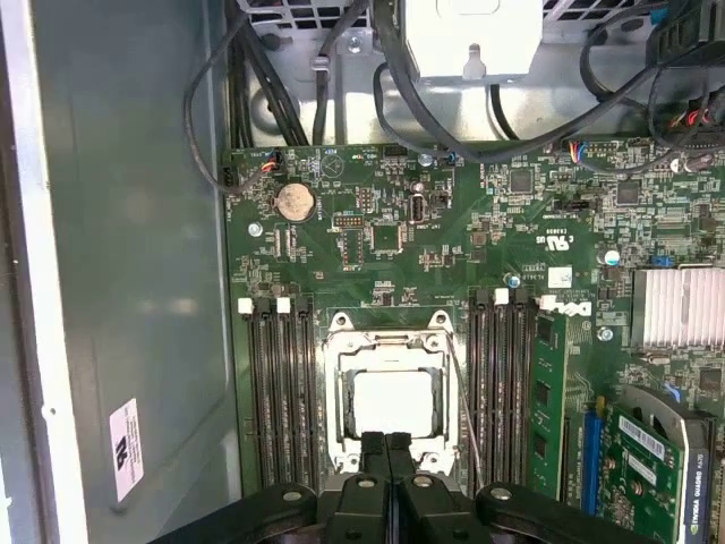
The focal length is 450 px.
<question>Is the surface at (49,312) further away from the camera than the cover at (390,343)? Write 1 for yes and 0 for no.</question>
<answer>0</answer>
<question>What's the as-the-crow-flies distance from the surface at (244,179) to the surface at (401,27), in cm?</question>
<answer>11.9cm</answer>
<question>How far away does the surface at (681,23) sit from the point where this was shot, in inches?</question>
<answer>6.8in</answer>
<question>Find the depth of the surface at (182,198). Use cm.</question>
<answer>20.0cm</answer>
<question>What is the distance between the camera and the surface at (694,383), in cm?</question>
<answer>25.3cm</answer>
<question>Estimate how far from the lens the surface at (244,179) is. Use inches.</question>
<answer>9.7in</answer>
